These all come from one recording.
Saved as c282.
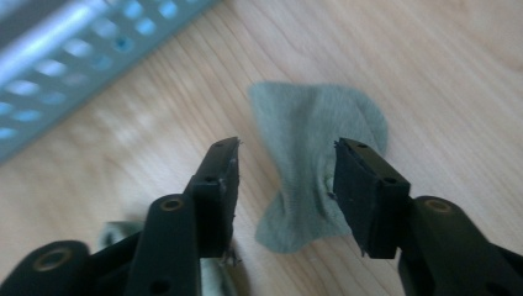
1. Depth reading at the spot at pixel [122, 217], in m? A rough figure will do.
~0.15 m
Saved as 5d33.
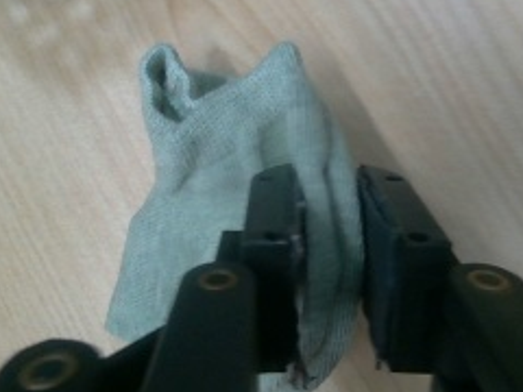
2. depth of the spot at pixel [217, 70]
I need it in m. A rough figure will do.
~0.14 m
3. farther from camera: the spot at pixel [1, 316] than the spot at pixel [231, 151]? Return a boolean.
True
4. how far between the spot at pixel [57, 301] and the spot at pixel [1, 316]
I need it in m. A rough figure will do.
~0.02 m
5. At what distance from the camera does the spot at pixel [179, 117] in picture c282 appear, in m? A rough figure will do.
~0.16 m
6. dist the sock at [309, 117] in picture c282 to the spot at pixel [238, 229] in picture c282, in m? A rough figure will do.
~0.07 m
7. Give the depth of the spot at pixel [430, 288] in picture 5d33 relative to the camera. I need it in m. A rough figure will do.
~0.08 m
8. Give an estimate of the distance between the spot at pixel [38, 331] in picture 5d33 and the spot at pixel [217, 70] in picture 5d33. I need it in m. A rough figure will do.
~0.10 m
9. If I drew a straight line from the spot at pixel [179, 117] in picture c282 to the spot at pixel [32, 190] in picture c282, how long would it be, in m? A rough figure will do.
~0.09 m
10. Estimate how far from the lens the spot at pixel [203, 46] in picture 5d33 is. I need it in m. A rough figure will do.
~0.14 m
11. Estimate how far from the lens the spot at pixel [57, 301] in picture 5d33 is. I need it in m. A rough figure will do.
~0.15 m
